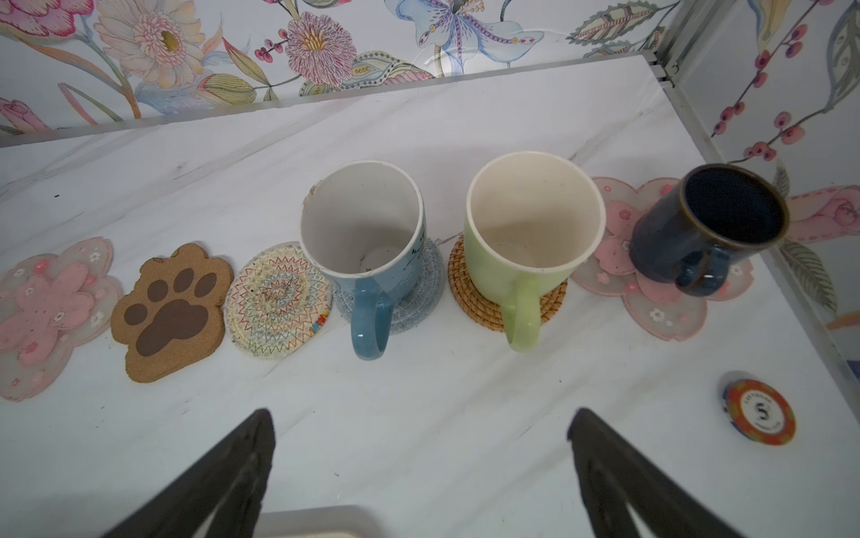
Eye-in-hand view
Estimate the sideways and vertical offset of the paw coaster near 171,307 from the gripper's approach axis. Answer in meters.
Left: 0.237 metres; down: 0.088 metres.

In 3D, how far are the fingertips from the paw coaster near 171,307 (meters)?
About 0.311 metres.

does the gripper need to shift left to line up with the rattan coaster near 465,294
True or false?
False.

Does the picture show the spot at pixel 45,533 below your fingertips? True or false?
True.

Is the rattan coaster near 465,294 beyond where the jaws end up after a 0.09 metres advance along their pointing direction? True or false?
True.

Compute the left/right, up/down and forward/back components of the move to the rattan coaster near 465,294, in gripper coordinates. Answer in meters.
Right: 0.045 metres; down: 0.067 metres; forward: 0.168 metres.

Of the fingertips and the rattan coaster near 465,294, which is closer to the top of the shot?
The rattan coaster near 465,294.

